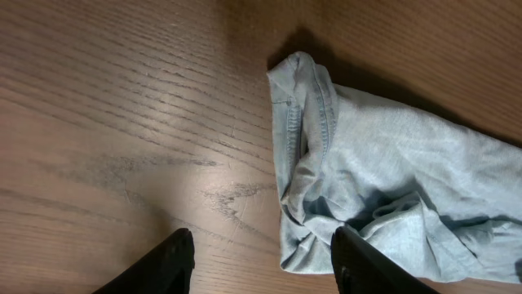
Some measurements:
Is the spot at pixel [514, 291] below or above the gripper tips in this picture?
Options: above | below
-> below
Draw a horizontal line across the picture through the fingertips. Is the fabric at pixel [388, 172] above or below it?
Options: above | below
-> above
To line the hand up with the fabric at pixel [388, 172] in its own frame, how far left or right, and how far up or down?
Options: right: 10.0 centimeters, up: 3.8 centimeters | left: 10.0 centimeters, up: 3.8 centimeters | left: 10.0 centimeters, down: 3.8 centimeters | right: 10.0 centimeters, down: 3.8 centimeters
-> right: 10.0 centimeters, down: 3.8 centimeters
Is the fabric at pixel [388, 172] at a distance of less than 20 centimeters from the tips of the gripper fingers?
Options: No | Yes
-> Yes
